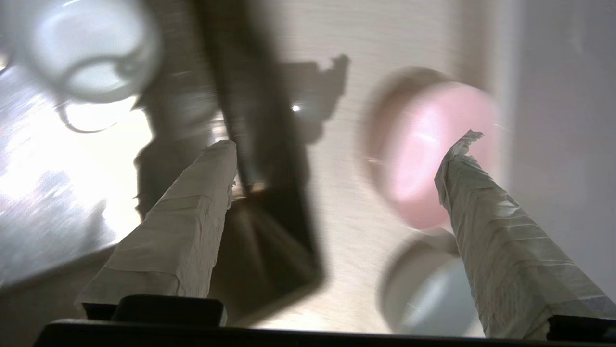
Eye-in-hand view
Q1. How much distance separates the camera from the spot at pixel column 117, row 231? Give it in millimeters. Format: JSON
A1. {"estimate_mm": 383}

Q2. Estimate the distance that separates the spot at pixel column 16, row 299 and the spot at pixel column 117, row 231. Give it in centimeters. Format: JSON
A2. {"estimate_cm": 11.9}

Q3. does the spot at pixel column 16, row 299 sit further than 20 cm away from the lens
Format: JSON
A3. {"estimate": true}

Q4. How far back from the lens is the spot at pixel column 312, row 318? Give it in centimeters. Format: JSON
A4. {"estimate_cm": 29.3}

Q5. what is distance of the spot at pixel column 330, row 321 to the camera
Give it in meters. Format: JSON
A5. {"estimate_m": 0.304}

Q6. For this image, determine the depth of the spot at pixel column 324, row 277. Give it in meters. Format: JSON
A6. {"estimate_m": 0.297}

